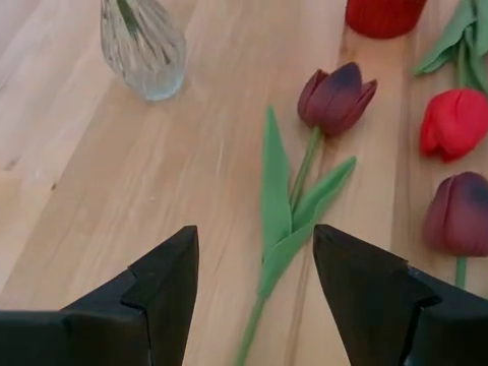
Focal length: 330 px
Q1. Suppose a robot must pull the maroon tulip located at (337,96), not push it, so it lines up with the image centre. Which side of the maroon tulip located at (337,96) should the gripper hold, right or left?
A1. left

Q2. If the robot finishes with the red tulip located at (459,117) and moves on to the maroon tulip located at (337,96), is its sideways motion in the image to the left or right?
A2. left

